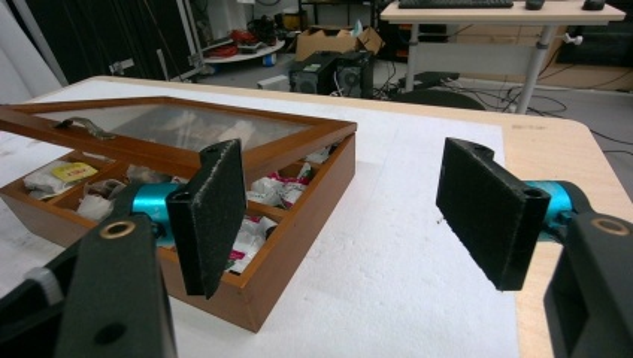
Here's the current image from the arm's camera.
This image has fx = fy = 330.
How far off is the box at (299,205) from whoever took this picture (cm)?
Roughly 23.6 cm.

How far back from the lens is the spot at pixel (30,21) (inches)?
The camera is 63.7 in from the spot at pixel (30,21).

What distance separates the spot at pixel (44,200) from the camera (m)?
Around 0.265 m.

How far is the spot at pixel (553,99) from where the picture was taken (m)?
It's roughly 2.002 m from the lens.

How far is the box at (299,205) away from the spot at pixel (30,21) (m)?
approx 2.139 m

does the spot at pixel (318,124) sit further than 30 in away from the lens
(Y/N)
N

